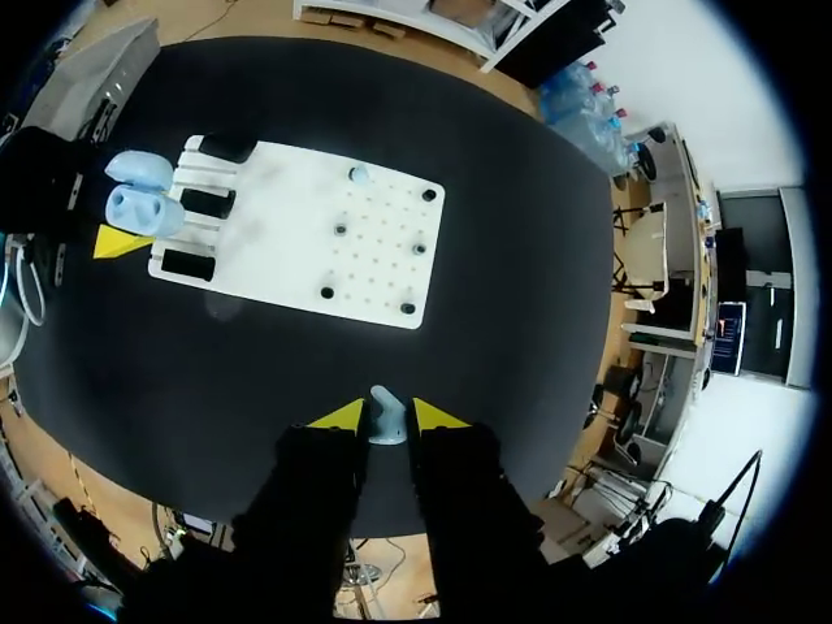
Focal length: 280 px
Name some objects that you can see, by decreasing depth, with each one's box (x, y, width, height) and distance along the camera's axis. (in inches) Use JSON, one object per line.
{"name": "water bottle", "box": [551, 110, 83, 66], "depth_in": 38.3}
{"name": "white pegboard", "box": [148, 136, 297, 193], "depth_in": 9.5}

